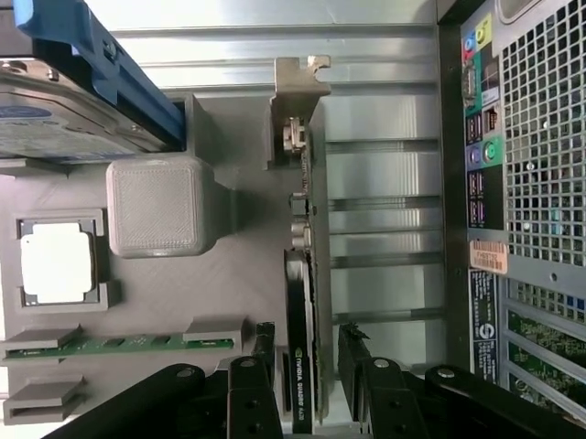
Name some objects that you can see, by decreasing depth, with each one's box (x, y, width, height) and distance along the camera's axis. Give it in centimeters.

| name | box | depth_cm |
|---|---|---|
| green RAM stick | [5, 334, 228, 26] | 22.2 |
| hard drive | [0, 0, 185, 163] | 10.8 |
| gray plastic cube | [106, 155, 125, 104] | 9.9 |

